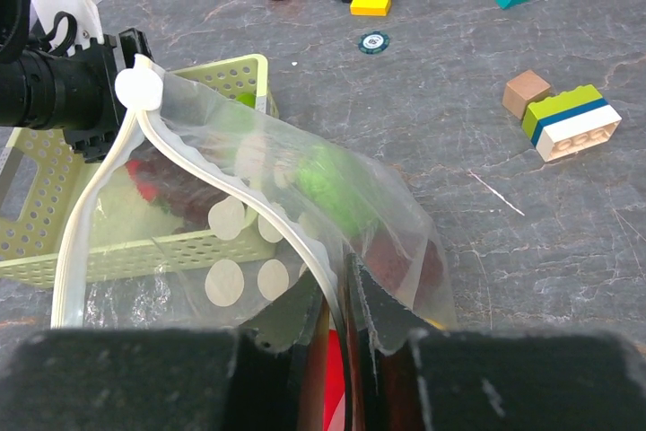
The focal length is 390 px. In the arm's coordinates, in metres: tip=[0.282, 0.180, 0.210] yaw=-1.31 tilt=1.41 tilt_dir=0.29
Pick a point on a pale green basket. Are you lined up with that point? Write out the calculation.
Pale green basket: at (9, 247)
Spot straight below the gripper: (337, 260)
Error right in the image ≈ -0.365 m
Error up in the image ≈ 0.105 m
Image right, in the arm's axes = (cos(yaw), sin(yaw)) = (cos(-1.31), sin(-1.31)) = (0.258, -0.966)
Image up, in the arm's axes = (-sin(yaw), cos(yaw)) = (0.966, 0.258)
Move = error right × image right + error up × image up = -0.365 × (0.258, -0.966) + 0.105 × (0.966, 0.258) = (0.007, 0.380) m
Target = tip + move = (0.282, 0.180) + (0.007, 0.380) = (0.289, 0.560) m
Distance to move = √(0.007² + 0.380²) = 0.380 m
Lined up (within 0.02 m)? 0.380 ≥ 0.02, so no
